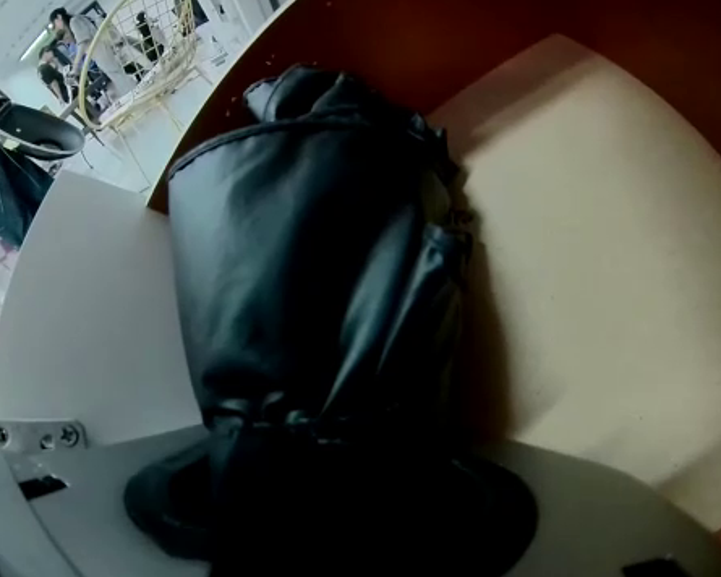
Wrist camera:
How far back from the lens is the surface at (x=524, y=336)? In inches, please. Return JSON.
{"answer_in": 3.4}
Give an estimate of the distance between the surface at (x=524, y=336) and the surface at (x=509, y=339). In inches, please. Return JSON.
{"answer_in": 0.2}
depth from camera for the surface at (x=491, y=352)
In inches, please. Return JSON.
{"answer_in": 3.6}
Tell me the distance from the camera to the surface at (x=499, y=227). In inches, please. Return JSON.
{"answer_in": 3.9}
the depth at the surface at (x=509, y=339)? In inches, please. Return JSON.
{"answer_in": 3.5}
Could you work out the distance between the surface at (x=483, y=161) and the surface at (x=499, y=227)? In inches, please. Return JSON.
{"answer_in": 1.4}
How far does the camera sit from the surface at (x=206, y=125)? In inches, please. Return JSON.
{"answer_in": 3.6}
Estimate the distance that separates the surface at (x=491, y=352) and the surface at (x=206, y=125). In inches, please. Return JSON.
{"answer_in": 6.5}
